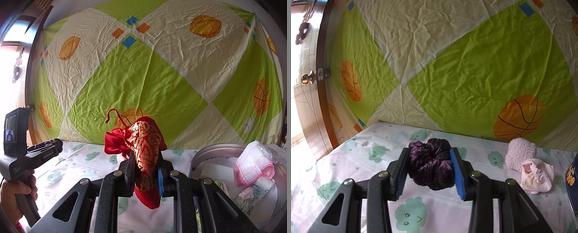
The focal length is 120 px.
lens-to-cloud-print sheet near 350,175 distance - 17 cm
lens-to-dark purple velvet scrunchie near 430,165 distance - 10 cm
lens-to-point at 438,127 distance - 34 cm
lens-to-fluffy pink sock near 520,153 distance - 19 cm
